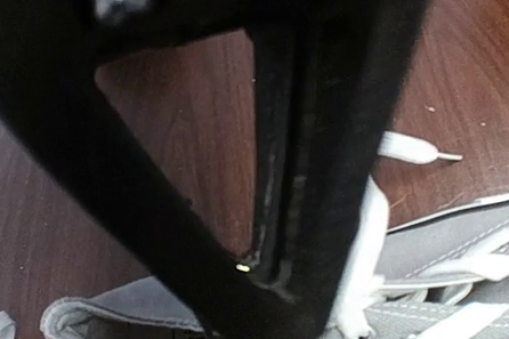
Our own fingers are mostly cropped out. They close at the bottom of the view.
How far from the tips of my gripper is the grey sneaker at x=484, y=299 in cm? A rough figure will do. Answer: 7
